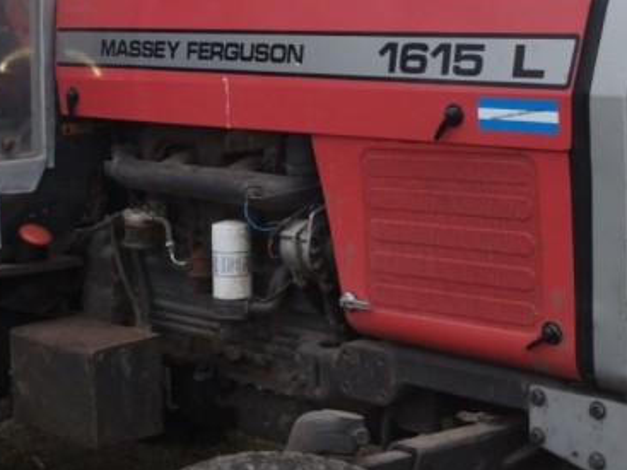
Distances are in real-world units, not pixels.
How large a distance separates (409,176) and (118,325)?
109 centimetres

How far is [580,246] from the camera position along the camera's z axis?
282 cm

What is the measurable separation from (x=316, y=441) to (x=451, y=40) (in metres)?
0.86

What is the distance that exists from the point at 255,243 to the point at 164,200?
32 centimetres

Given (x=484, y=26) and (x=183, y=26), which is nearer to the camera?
(x=484, y=26)

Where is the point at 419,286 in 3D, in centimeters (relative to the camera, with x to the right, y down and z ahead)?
(23, 11, 308)

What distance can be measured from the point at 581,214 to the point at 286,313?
926mm

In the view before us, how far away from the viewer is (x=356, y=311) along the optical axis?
3185 mm

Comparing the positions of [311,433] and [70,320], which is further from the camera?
[70,320]

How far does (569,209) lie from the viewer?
2.81 m

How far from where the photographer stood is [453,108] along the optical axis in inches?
115

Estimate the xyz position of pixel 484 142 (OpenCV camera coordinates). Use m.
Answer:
(0.34, -0.19, 2.88)

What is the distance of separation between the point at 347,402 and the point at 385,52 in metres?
0.88

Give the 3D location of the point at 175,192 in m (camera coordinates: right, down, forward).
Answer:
(-0.35, -0.11, 3.53)

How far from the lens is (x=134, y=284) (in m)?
3.77

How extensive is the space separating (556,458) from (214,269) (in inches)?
35.3

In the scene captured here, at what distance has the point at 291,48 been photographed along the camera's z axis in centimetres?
319

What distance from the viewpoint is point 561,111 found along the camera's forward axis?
2.76 metres

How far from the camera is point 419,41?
297 cm

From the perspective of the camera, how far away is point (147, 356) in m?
3.58
